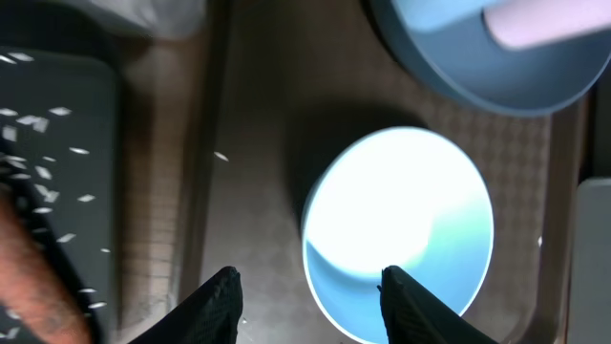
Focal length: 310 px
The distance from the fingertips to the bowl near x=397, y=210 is one hundred thirty-five millimetres.
